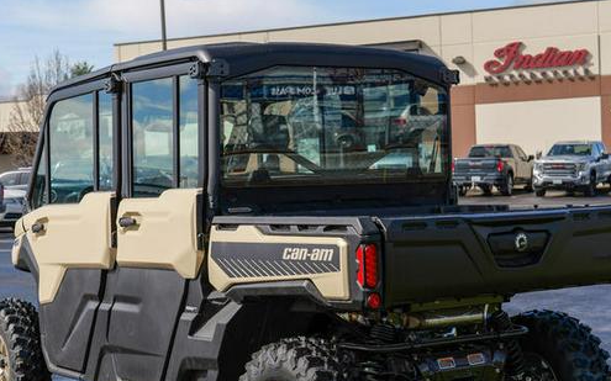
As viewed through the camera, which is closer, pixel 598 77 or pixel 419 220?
pixel 419 220

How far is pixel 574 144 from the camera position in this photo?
139ft

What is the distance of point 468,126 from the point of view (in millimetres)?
53722

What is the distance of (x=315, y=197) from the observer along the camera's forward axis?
6.67 meters

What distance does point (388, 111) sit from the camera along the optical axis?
6.93 meters

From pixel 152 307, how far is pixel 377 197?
150cm

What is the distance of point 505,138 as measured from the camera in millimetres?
53438

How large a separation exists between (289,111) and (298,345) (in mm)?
1527

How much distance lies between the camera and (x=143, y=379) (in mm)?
6472

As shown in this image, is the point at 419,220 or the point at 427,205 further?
the point at 427,205

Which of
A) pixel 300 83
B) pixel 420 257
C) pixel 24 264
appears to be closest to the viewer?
pixel 420 257

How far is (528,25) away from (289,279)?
48.1 metres

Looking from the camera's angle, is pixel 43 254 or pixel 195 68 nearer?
pixel 195 68

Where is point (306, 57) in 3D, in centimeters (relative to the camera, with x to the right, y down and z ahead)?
(1, -74, 654)

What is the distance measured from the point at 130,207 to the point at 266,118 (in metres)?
0.93

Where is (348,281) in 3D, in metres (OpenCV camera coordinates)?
(0.19, 0.40, 5.11)

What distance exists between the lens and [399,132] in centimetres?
703

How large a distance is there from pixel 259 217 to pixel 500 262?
3.88 feet

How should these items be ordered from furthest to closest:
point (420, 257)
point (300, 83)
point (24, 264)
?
point (24, 264), point (300, 83), point (420, 257)

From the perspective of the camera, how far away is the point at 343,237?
5138mm

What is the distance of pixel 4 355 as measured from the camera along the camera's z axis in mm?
7773

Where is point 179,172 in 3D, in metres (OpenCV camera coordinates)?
(-0.68, -0.10, 6.34)

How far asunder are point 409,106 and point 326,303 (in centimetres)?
212
